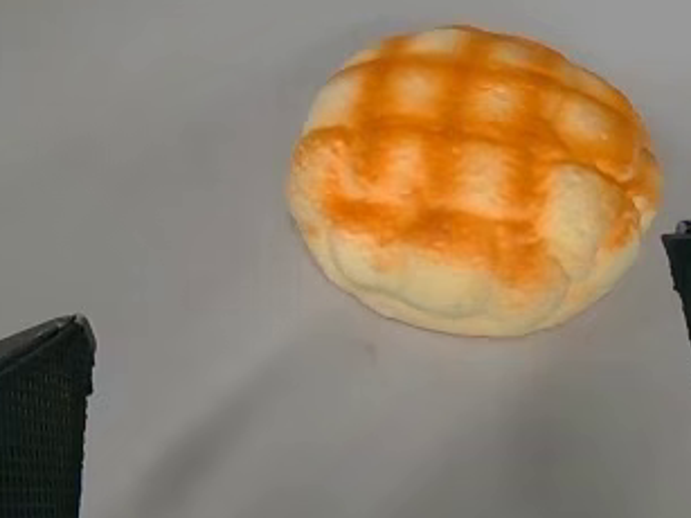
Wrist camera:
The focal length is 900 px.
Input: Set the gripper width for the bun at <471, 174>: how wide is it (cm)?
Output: 8.6 centimeters
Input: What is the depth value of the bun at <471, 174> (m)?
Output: 0.204 meters
